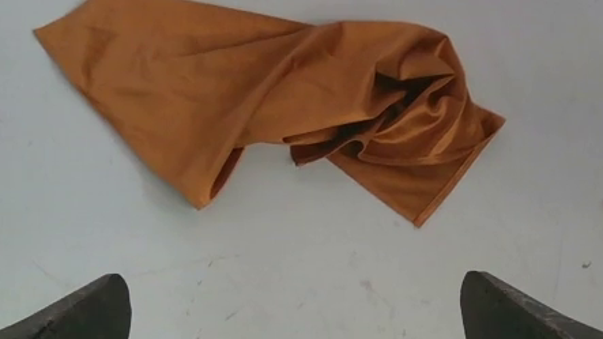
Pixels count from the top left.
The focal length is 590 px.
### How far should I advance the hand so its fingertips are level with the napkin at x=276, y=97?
Around 349 millimetres to go.

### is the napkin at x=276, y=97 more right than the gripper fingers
no

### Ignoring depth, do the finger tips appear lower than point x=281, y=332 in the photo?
No.

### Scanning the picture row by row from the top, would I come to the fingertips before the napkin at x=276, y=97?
No.

